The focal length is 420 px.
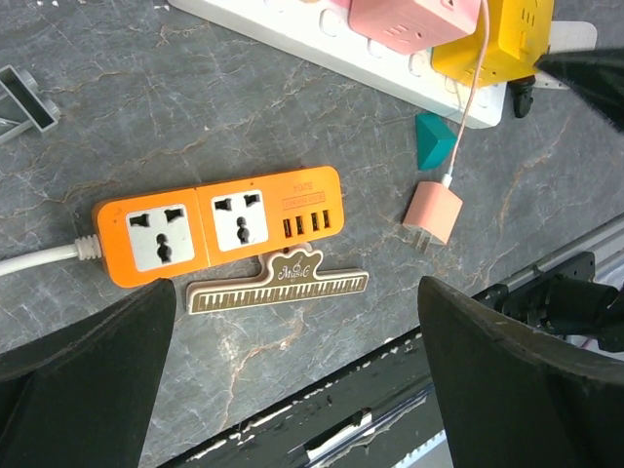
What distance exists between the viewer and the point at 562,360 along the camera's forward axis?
0.256ft

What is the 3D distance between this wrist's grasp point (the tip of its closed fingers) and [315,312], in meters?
0.194

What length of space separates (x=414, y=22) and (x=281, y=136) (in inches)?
4.48

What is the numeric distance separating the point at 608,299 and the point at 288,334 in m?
0.351

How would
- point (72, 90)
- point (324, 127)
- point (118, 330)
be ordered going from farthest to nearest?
point (324, 127), point (72, 90), point (118, 330)

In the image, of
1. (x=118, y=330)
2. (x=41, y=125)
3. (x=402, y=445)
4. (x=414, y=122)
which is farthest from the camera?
(x=402, y=445)

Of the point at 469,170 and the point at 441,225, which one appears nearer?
the point at 441,225

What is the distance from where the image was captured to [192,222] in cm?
24.6

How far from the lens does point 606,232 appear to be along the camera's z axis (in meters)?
0.586

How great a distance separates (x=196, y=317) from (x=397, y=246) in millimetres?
187

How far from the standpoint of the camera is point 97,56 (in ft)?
0.778

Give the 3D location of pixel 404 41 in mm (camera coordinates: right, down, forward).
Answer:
(64, -134, 294)

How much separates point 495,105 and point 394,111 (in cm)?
10.1

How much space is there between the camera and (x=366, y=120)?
34.5 cm

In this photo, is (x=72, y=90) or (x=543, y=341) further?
(x=72, y=90)

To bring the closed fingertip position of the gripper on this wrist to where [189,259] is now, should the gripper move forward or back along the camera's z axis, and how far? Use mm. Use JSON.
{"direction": "forward", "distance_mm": 98}

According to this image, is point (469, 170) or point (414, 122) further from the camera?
point (469, 170)

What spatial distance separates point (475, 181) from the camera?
16.83 inches

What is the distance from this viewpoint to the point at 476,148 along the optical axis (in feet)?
1.385

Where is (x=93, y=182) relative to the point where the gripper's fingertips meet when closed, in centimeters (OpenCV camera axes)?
(-12.2, -4.9, 9.4)

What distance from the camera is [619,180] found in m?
0.595

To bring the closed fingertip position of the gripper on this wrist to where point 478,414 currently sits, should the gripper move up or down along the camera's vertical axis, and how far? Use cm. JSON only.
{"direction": "down", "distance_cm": 2.4}

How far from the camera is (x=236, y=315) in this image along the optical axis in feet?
0.985

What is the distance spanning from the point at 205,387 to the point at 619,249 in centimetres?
61.3

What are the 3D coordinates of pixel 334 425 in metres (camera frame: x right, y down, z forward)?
(0.019, 0.164, 0.361)

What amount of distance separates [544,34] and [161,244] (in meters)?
0.307

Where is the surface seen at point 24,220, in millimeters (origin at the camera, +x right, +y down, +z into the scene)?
(-158, -7, 226)
